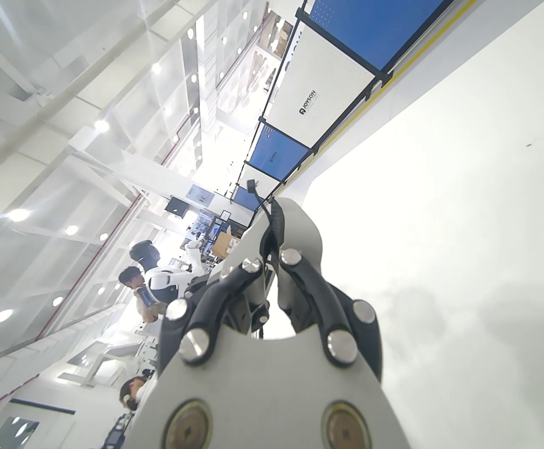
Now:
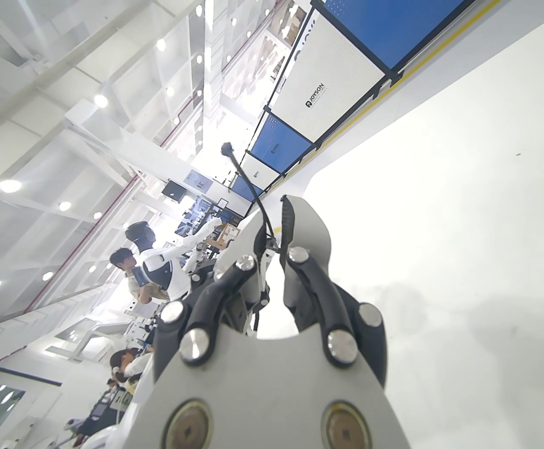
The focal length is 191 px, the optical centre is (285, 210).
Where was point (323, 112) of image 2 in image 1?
[317, 118]
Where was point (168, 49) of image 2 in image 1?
[163, 72]
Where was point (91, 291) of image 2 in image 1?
[101, 313]
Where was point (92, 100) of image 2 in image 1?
[93, 126]
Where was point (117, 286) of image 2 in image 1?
[127, 306]
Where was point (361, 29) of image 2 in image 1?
[347, 35]
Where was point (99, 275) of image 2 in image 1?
[108, 296]
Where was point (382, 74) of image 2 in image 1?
[372, 75]
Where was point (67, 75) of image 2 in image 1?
[69, 105]
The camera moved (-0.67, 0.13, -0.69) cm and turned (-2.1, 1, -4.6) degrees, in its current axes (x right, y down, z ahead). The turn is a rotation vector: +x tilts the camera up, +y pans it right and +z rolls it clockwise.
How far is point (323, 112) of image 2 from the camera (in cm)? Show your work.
Match in image 1: (317, 118)
Lens distortion: small
Without the rotation = (317, 118) rotated by (2.1, -1, 4.6) degrees = (322, 112)
Parallax in x = 322 - 323 = -1 px, too small to triangulate
Depth by eye ≈ 249.9 cm
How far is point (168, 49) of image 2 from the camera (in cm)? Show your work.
Match in image 1: (163, 72)
Lens distortion: small
Without the rotation = (163, 72) rotated by (2.1, -1, 4.6) degrees = (167, 49)
Parallax in x = 167 - 168 = -1 px, too small to triangulate
Depth by eye ≈ 340.2 cm
